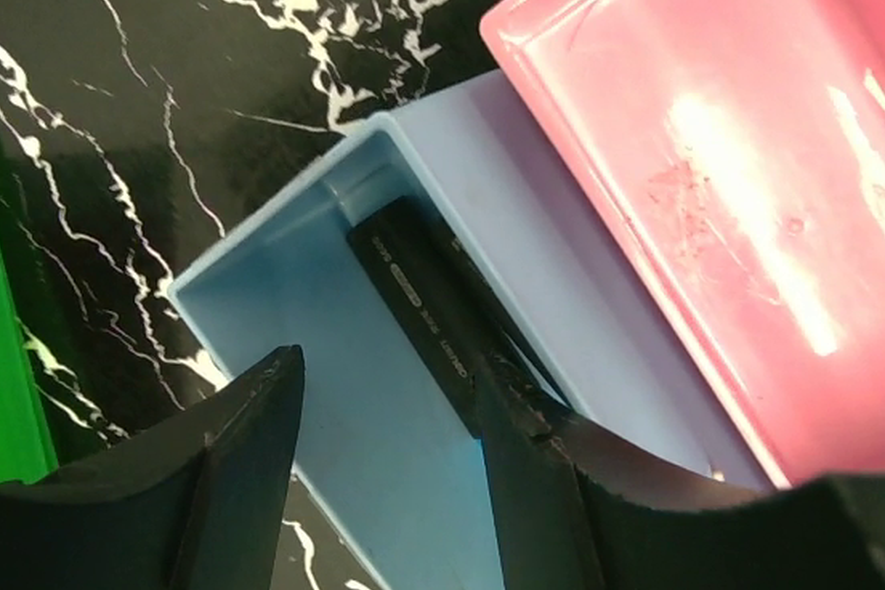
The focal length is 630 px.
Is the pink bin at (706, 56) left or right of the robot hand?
Right.
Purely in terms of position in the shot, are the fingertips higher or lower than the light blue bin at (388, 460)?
Higher.
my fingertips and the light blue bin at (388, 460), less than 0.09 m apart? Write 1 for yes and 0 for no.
1
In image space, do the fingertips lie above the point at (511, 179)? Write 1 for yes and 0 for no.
0.
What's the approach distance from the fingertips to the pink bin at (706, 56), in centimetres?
6.4 cm.
